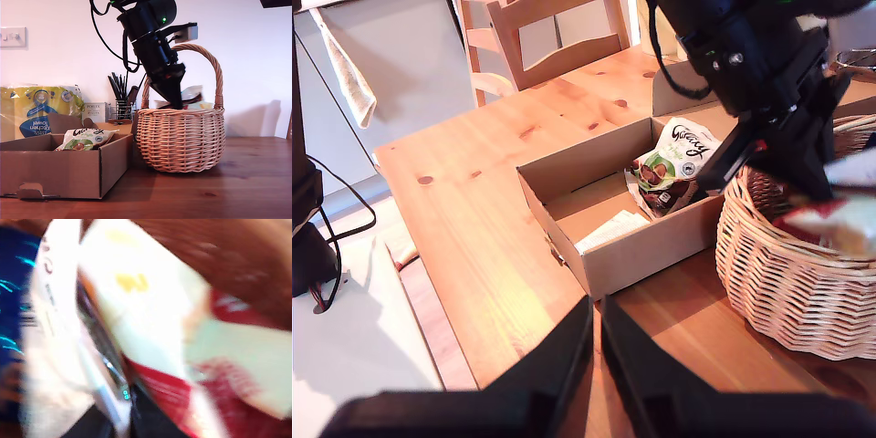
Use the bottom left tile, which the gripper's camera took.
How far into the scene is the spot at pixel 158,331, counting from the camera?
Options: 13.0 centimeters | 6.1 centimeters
13.0 centimeters

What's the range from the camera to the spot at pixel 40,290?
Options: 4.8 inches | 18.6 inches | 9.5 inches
4.8 inches

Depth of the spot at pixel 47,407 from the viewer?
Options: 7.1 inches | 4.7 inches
4.7 inches

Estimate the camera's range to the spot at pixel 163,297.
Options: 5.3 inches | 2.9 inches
5.3 inches

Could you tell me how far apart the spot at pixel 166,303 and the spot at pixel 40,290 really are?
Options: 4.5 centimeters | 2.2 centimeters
4.5 centimeters

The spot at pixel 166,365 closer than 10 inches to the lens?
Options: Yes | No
Yes

